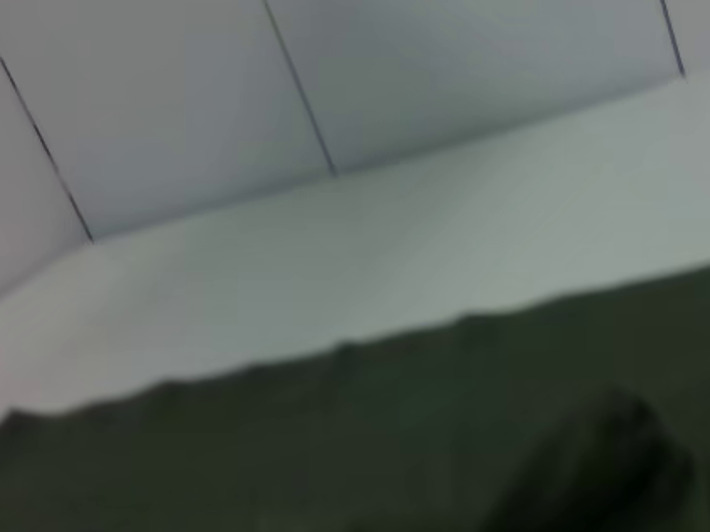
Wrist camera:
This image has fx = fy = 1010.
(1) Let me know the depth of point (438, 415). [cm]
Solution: The camera is 51.5 cm from point (438, 415).
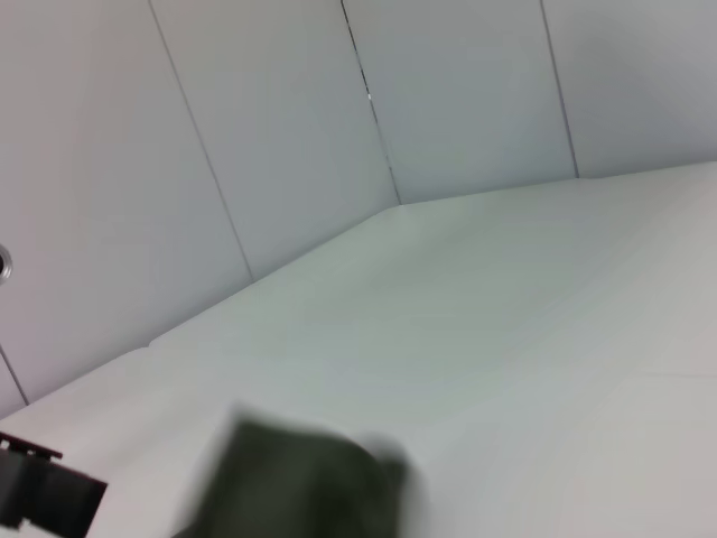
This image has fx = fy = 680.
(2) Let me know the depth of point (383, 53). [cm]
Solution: The camera is 126.1 cm from point (383, 53).
